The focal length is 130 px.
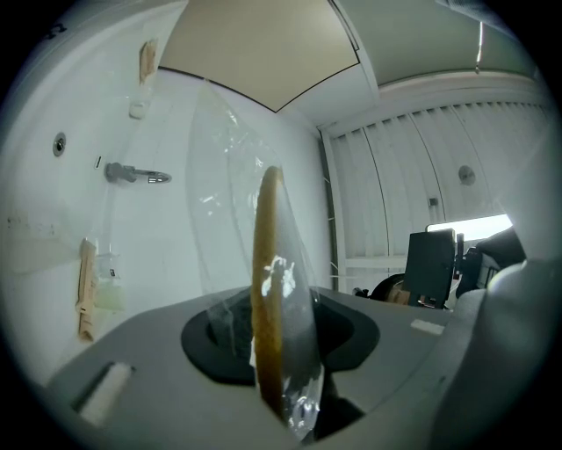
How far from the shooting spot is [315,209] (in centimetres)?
140.0

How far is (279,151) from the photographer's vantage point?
104.8 cm

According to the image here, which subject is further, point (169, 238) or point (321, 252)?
point (321, 252)

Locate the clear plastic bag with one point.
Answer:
(223, 159)

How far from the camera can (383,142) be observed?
1.306m

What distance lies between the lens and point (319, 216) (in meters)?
1.450

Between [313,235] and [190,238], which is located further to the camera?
[313,235]

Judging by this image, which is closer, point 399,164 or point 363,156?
point 399,164

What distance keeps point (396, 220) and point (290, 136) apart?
1482mm

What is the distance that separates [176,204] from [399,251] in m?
1.944

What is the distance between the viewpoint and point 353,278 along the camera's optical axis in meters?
1.407

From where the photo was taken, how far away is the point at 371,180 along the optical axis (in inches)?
56.19

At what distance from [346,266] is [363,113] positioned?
2067mm

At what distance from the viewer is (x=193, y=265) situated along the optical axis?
495 millimetres

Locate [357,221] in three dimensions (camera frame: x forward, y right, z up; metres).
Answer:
(1.514, 0.938, 0.025)

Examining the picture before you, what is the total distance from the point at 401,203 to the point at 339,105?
1.417 meters

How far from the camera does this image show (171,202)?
1.489 ft

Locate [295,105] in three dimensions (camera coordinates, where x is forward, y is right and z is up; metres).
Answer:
(1.219, 0.152, 1.357)
